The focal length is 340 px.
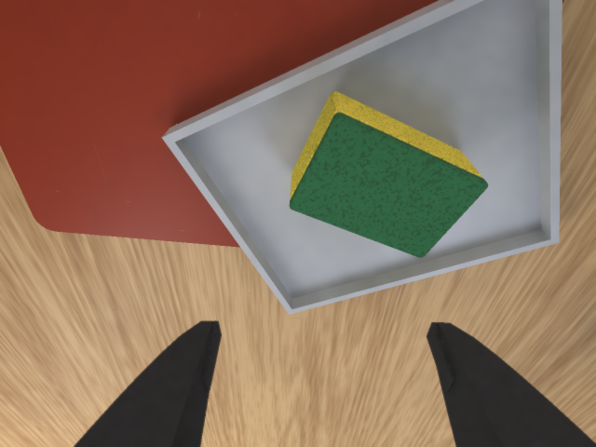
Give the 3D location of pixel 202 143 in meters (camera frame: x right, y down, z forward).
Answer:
(-0.057, -0.047, 0.203)

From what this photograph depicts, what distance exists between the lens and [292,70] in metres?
0.18

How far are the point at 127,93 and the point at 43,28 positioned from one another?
45mm

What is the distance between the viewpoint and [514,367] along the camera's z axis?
347mm

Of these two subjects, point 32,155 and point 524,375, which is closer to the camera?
point 32,155

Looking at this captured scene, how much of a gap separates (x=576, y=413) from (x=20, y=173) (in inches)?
23.59

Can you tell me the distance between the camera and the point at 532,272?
0.871ft

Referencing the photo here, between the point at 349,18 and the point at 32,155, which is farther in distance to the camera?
the point at 32,155

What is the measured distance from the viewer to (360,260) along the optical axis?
0.26m

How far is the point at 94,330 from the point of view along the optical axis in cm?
32.5

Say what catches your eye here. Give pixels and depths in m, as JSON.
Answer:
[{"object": "tray", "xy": [426, 86], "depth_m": 0.180}, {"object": "sponge", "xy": [382, 178], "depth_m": 0.170}]

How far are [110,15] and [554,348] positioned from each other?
43.3 centimetres

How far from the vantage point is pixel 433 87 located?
0.18 metres

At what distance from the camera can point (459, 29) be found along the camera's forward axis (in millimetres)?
164

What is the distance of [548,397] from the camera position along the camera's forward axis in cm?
38.1

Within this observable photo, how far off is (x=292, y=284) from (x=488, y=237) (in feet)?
0.48

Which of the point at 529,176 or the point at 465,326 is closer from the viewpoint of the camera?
the point at 529,176

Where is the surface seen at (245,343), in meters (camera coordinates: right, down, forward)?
(-0.051, 0.116, 0.332)
